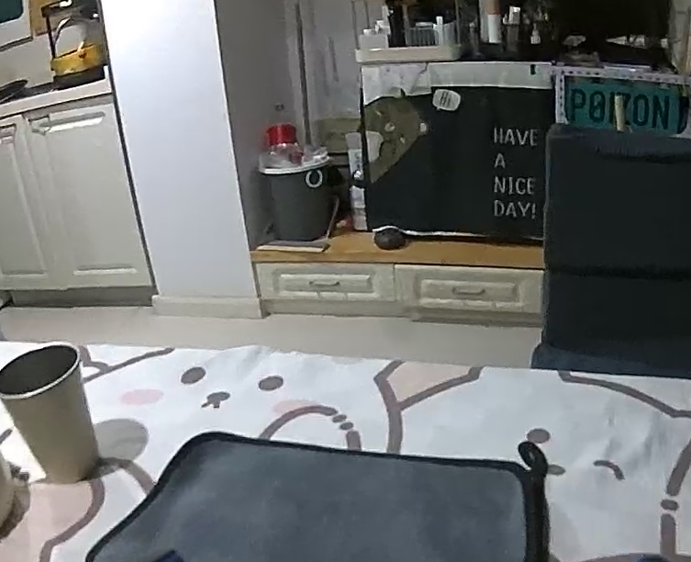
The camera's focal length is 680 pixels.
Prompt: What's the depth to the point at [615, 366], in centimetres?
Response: roughly 118.0 centimetres

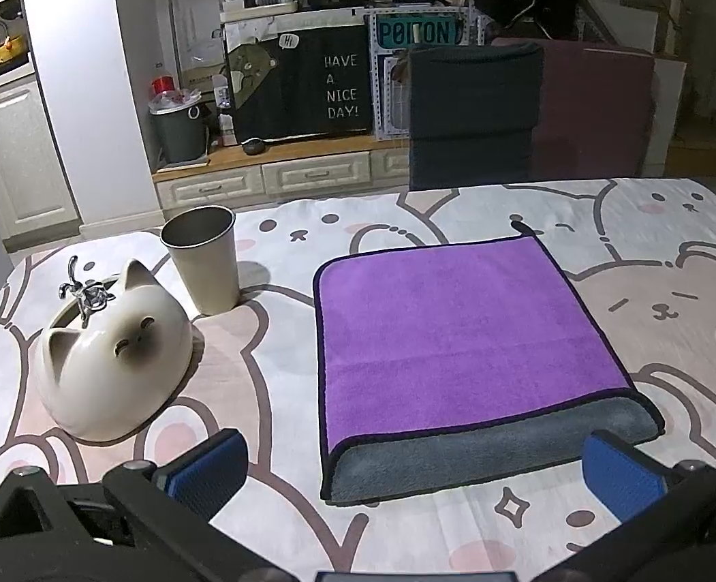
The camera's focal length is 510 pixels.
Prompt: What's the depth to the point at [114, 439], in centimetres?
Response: roughly 44.2 centimetres

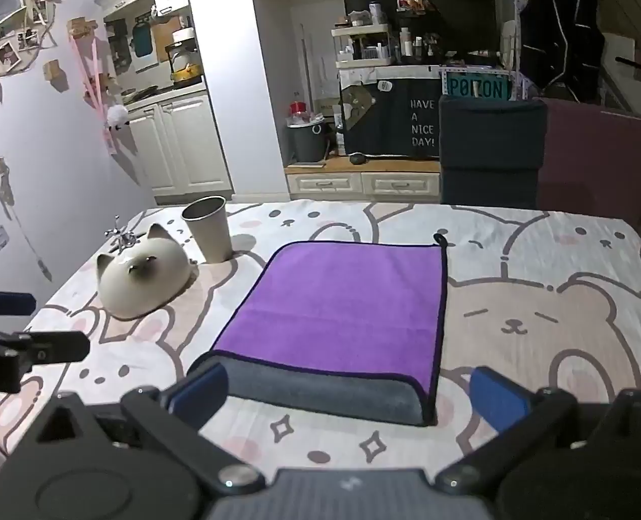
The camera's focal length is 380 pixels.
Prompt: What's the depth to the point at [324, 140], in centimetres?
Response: roughly 241.8 centimetres

